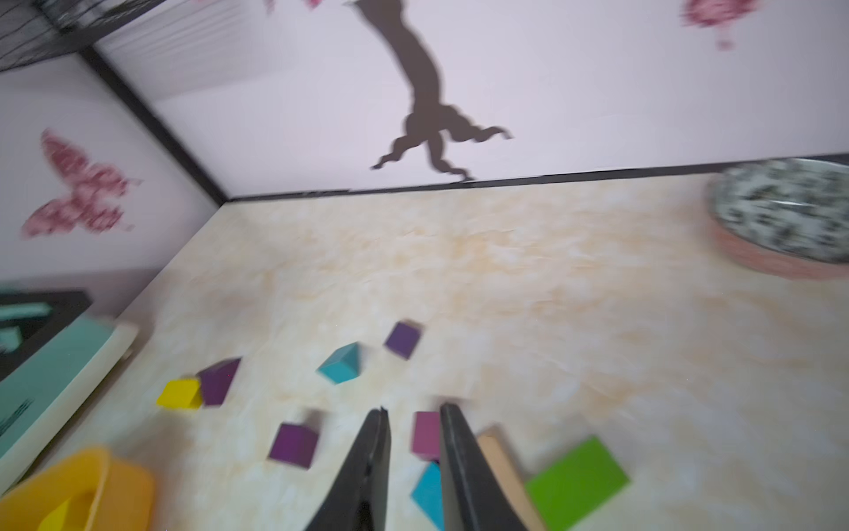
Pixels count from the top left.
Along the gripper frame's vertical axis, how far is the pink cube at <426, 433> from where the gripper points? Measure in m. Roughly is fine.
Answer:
Go 0.14 meters down.
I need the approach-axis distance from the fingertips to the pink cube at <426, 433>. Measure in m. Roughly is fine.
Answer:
The pink cube at <426, 433> is 0.10 meters ahead.
